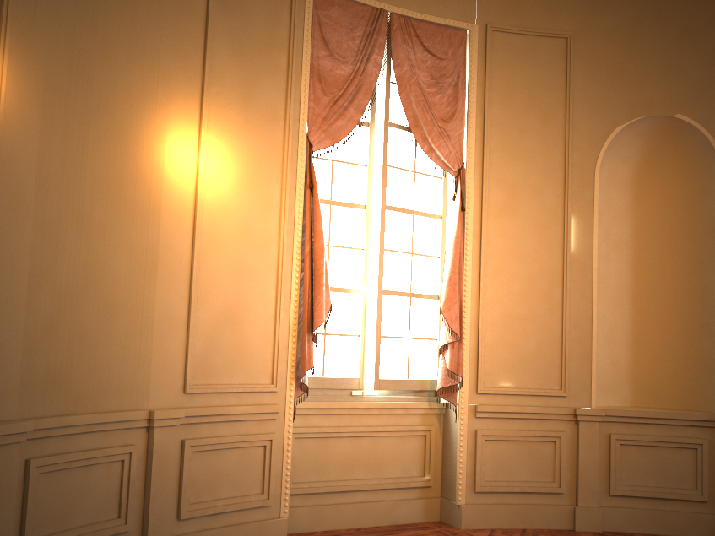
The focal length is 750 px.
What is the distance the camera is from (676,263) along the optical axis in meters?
5.97

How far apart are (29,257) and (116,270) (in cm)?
56

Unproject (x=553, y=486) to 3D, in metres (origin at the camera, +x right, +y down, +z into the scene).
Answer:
(1.45, 1.61, 5.47)

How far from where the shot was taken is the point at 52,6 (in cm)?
355

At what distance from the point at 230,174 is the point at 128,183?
30.2 inches

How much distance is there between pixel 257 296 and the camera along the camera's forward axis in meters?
4.73

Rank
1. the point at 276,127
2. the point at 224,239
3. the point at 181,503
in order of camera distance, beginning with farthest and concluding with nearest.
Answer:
the point at 276,127, the point at 224,239, the point at 181,503

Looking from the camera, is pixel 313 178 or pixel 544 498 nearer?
pixel 313 178

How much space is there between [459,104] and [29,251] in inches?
133

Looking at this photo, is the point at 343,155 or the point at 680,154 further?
the point at 680,154

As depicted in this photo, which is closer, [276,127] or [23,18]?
[23,18]

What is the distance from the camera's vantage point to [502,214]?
5657mm

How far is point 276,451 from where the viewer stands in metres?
4.76

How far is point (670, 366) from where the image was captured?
5908 mm

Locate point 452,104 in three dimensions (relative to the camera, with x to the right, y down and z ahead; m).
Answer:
(0.72, -1.23, 5.64)

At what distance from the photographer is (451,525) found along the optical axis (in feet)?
17.8

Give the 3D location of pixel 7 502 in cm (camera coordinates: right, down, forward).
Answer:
(-150, 101, 321)

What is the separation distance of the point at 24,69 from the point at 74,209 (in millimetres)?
679

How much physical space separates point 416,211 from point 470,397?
4.71ft

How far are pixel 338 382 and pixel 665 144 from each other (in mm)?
3254

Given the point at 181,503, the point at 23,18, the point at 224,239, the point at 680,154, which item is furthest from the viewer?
the point at 680,154

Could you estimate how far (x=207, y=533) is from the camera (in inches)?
171

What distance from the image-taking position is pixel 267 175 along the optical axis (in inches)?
190
